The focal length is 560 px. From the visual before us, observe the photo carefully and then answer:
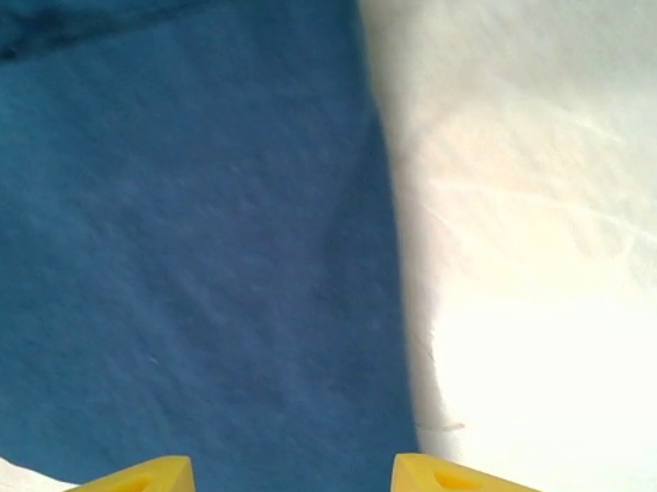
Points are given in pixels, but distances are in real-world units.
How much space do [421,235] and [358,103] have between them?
0.04 m

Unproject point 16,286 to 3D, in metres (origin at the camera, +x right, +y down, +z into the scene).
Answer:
(-0.132, 0.017, 0.223)

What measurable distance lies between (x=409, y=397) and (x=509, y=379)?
0.03 metres

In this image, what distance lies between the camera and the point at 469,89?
14.3 cm

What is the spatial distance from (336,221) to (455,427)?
80 mm

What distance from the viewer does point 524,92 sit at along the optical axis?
138 millimetres

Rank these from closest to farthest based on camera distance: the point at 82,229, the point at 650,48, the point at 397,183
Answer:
1. the point at 650,48
2. the point at 397,183
3. the point at 82,229

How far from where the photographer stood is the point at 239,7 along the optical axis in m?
0.14

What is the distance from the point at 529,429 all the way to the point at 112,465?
7.03 inches

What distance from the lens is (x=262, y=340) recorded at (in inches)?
7.53

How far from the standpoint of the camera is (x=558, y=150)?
140 millimetres

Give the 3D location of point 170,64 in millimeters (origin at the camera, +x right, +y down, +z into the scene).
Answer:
(-46, -52, 159)

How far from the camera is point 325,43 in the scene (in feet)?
0.46

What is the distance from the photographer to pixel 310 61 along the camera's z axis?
145 millimetres

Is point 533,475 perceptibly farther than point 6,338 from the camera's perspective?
No

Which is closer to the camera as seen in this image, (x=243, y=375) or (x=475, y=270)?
(x=475, y=270)

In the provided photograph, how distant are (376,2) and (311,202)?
55 mm

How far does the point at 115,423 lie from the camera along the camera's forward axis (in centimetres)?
23.2

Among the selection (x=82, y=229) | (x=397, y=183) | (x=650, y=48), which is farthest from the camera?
(x=82, y=229)

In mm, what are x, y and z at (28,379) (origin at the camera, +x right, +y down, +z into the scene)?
(-137, 61, 240)

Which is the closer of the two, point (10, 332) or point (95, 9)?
point (95, 9)

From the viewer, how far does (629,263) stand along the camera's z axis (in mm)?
144

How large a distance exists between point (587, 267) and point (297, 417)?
107 mm
